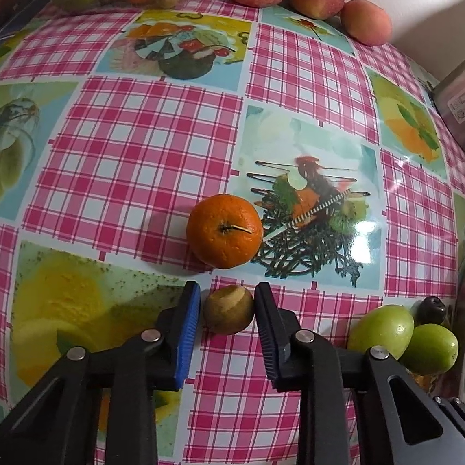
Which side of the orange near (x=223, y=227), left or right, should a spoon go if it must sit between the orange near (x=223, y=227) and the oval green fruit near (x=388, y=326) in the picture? Right.
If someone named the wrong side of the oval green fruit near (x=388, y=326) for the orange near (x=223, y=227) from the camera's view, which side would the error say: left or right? Right.
